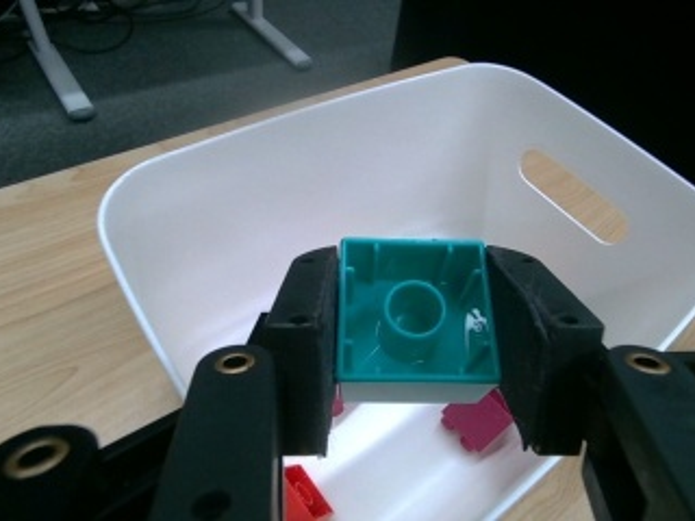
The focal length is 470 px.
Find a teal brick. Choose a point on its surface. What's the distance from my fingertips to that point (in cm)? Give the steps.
Where the fingertips would meet: pixel (405, 292), depth ≈ 11.4 cm
Teal brick: pixel (415, 315), depth ≈ 10.3 cm
Forward = object depth - fingertip depth = 10.3 - 11.4 = -1.1 cm
Right of the fingertips ≈ 0.1 cm
Down from the fingertips ≈ 0.4 cm
Total distance = sqrt(forward^2 + right^2 + down^2) = sqrt((-1.1)^2 + 0.1^2 + 0.4^2) = 1.2 cm
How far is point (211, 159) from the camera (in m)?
0.212
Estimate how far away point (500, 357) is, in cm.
9.2
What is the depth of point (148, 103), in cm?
147.3
